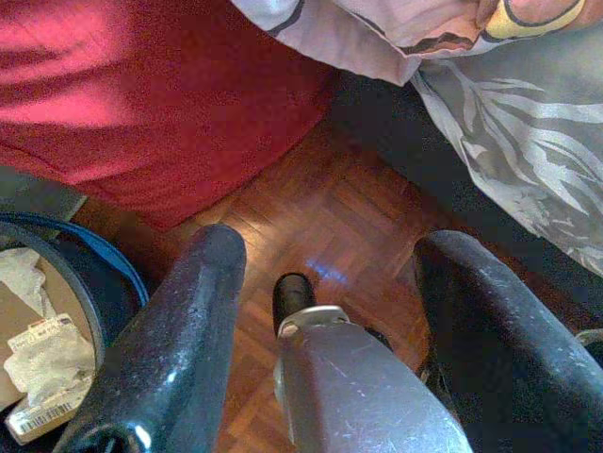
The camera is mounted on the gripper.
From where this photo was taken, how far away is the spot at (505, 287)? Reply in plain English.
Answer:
Along the camera's viewing axis, the spot at (505, 287) is 7.1 cm out.
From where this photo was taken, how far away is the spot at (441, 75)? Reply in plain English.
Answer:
Along the camera's viewing axis, the spot at (441, 75) is 36.7 cm out.
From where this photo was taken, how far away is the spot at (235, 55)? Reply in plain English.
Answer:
Along the camera's viewing axis, the spot at (235, 55) is 36.6 cm out.
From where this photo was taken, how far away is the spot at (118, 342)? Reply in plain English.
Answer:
Along the camera's viewing axis, the spot at (118, 342) is 6.2 cm out.
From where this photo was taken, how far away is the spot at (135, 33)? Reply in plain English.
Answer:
Along the camera's viewing axis, the spot at (135, 33) is 27.8 cm out.
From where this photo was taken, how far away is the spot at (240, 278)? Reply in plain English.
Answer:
Along the camera's viewing axis, the spot at (240, 278) is 9.1 cm out.
